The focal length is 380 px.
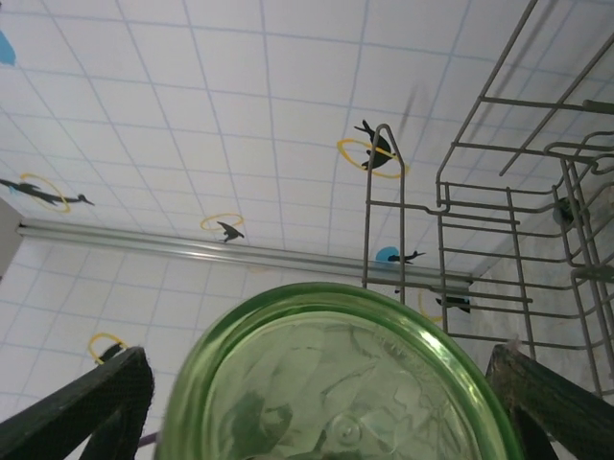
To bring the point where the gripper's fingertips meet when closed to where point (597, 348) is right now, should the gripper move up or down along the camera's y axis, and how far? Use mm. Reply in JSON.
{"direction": "down", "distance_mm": 84}

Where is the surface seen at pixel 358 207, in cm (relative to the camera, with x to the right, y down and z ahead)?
(7.7, -3.7, 60.9)

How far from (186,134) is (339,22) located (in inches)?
10.33

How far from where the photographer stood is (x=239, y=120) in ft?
1.542

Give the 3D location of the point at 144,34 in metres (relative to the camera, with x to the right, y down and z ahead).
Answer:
(-0.169, -0.200, 0.378)

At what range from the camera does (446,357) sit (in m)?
0.092

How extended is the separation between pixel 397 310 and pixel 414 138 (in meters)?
0.396

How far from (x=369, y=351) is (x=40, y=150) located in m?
0.674

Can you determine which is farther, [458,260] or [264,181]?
[458,260]

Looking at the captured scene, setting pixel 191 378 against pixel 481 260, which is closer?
pixel 191 378

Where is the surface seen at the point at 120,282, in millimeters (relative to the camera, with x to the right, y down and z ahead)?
(-394, 107, 772)

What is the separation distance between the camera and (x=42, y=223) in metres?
0.802

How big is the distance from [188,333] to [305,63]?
0.560m

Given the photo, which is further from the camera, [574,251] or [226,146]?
[226,146]

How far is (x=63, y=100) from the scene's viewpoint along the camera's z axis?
0.477m

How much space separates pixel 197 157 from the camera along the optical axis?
1.794ft

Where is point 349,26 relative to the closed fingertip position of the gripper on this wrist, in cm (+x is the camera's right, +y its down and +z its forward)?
(3.4, -22.3, 24.8)

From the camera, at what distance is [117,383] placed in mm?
79

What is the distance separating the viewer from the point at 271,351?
0.312 ft

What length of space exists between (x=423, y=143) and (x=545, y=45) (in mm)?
158

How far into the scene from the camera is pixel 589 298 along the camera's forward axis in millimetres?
383

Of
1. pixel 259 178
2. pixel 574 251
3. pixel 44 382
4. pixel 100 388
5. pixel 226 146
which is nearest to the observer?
pixel 100 388

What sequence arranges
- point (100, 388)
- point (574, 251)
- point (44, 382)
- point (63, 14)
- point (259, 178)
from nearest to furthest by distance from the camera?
point (100, 388)
point (63, 14)
point (574, 251)
point (259, 178)
point (44, 382)

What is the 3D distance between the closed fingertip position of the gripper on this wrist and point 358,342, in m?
0.012

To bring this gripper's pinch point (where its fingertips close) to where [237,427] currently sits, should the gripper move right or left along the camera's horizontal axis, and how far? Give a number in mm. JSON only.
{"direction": "left", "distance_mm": 19}

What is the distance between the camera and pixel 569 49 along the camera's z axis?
334 millimetres

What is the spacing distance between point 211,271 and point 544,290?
0.597m
